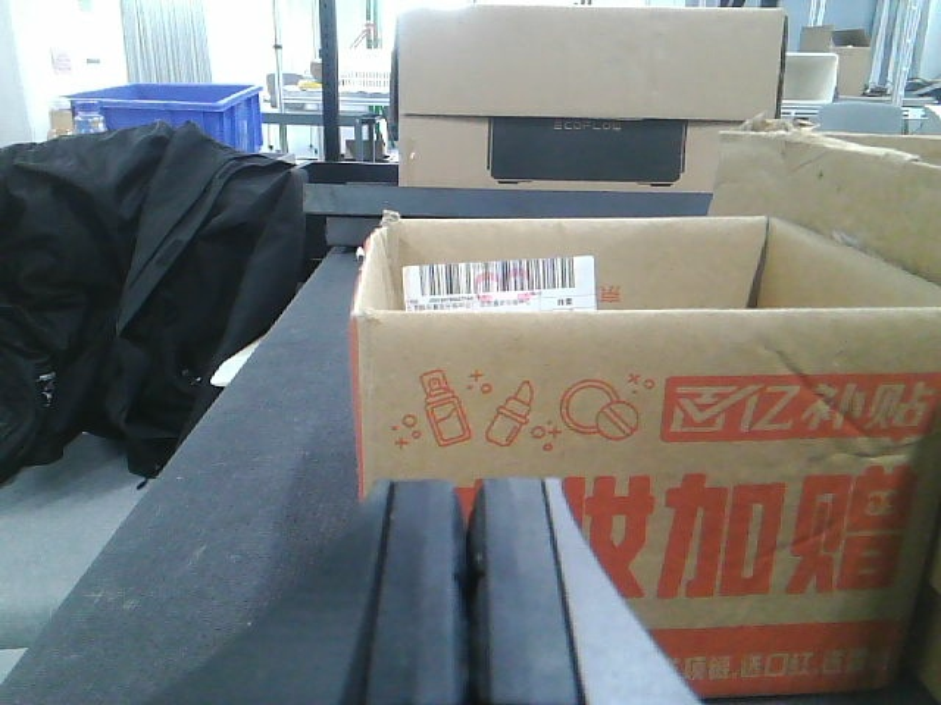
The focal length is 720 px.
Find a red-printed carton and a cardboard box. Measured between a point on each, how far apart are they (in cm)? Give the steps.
Red-printed carton: pixel (724, 381), depth ≈ 23.9 cm
Cardboard box: pixel (515, 103), depth ≈ 85.6 cm
Gap in the image plane ≈ 27.6 cm
Depth gap = 85.6 − 23.9 = 61.7 cm
Straight-line distance = √(gap in the image plane² + depth gap²) = √(27.6² + 61.7²) = 67.6 cm
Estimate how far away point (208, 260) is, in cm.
95.7
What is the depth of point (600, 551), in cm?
26.3
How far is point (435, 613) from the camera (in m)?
0.074
